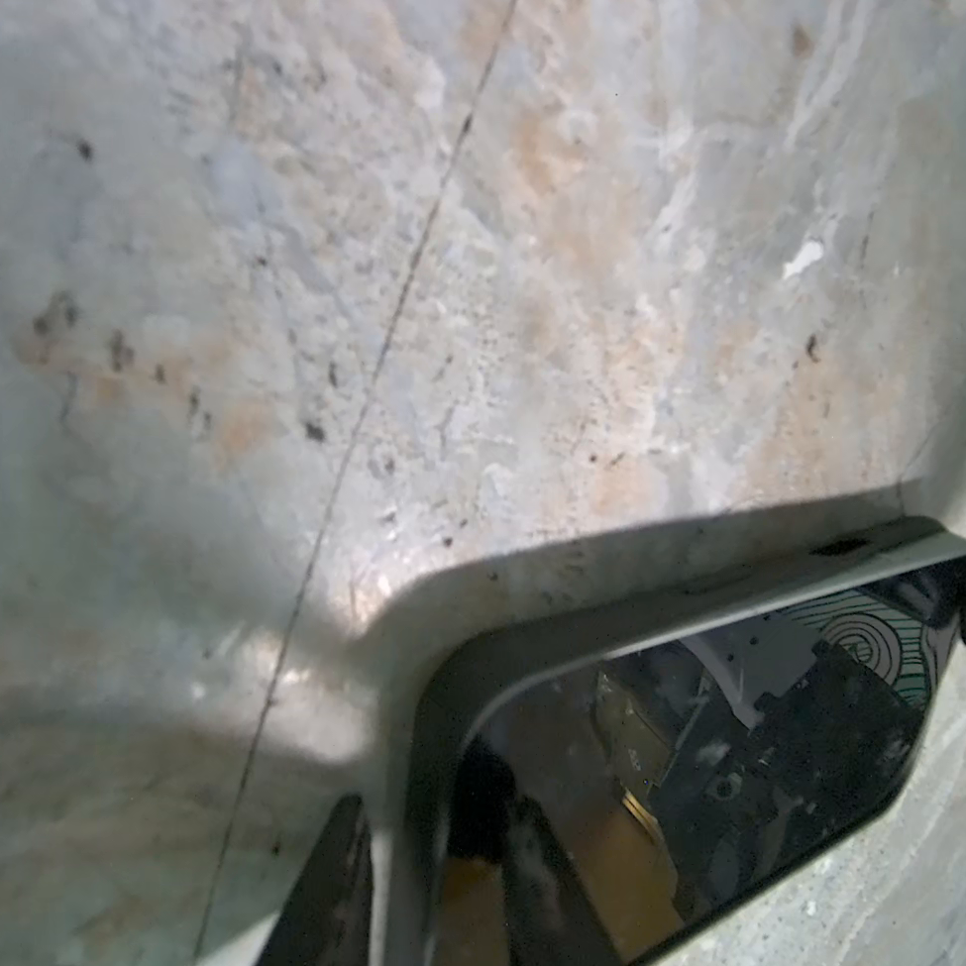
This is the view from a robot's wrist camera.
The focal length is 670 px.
> need the TCP aimed at the dark phone case near (425,711), camera frame up or down?
up
> How far does the hand need to go straight ahead to be even with the dark phone case near (425,711)?
0.8 cm
